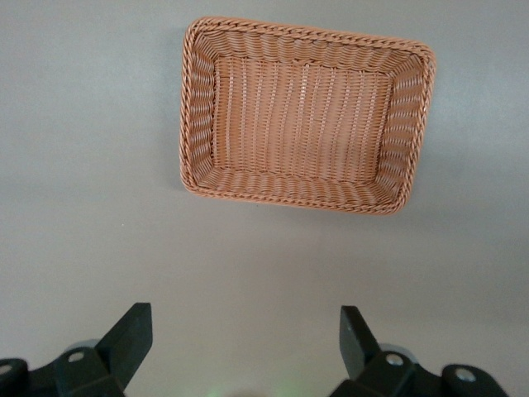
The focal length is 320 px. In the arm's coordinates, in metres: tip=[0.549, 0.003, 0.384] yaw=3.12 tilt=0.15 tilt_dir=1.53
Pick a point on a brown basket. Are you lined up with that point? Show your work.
Brown basket: pixel (302, 116)
Spot straight below the gripper: (260, 191)
Offset right in the image ≈ 0.068 m
Offset up in the image ≈ 0.112 m
Image right, in the arm's axes = (cos(yaw), sin(yaw)) = (cos(3.12), sin(3.12)) = (-1.000, 0.022)
Image up, in the arm's axes = (-sin(yaw), cos(yaw)) = (-0.022, -1.000)
Move = offset right × image right + offset up × image up = 0.068 × (-1.000, 0.022) + 0.112 × (-0.022, -1.000) = (-0.070, -0.111) m
Target = tip + move = (0.549, 0.003) + (-0.070, -0.111) = (0.479, -0.108) m
Distance to move = √((-0.070)² + (-0.111)²) = 0.131 m
Lined up (within 0.02 m)? 0.131 ≥ 0.02, so no
